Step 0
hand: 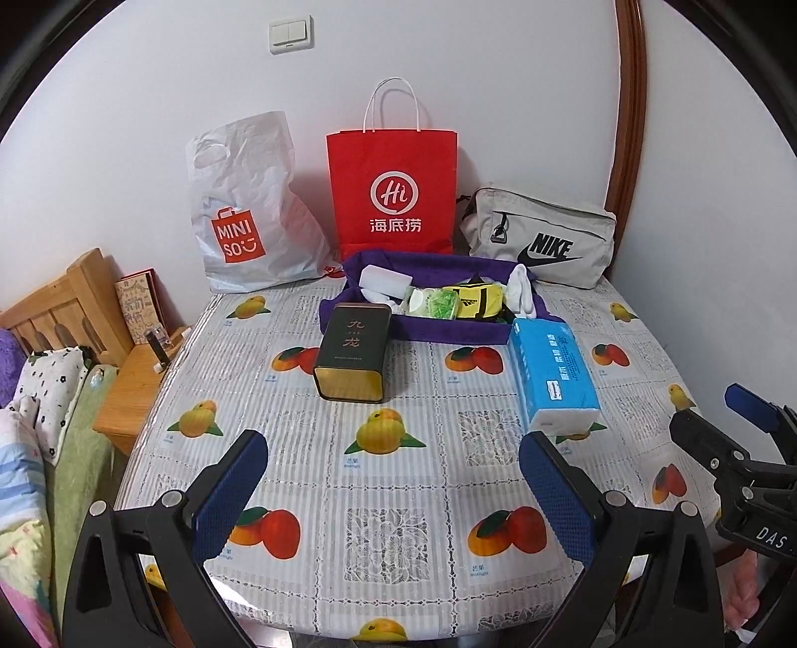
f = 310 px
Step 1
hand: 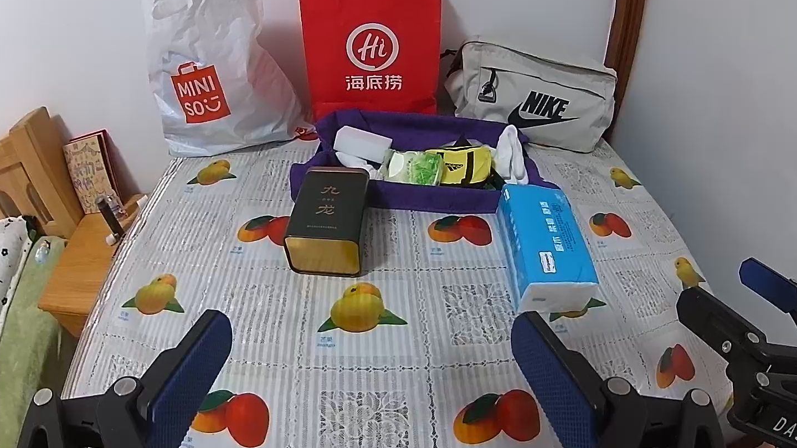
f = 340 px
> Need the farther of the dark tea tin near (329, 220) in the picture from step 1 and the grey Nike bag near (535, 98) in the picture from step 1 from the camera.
grey Nike bag
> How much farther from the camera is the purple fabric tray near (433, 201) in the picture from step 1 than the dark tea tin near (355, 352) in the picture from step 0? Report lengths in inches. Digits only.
4
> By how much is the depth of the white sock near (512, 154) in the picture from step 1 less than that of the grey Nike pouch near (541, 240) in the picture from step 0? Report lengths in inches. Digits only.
3
